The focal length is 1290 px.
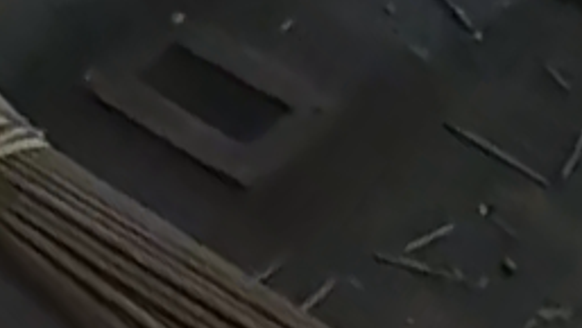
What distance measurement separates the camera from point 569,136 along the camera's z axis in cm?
66.7

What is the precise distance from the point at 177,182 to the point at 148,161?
18 millimetres

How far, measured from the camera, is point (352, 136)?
0.662 m

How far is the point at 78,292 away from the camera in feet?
1.962

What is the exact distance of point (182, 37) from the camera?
728mm

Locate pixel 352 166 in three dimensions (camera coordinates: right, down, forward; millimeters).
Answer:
(31, 1, 651)

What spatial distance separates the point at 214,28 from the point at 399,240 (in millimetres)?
189

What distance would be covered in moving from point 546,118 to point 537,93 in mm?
21

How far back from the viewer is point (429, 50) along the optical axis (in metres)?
0.719

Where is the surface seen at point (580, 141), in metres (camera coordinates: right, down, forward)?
(0.150, -0.012, 0.663)

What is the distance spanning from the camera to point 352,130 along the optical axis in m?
0.665

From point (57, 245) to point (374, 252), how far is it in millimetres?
152

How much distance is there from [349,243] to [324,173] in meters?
0.046

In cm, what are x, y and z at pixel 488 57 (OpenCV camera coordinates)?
(10.9, -5.9, 71.3)

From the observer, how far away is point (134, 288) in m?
0.601

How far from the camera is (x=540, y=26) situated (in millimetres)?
726

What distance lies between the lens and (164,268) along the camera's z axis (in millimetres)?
607

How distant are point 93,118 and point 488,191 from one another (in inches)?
8.15
